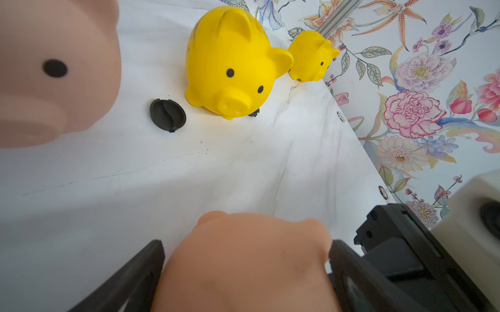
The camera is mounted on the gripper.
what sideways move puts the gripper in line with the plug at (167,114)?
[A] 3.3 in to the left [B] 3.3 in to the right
A
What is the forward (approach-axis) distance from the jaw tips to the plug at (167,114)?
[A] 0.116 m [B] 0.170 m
A
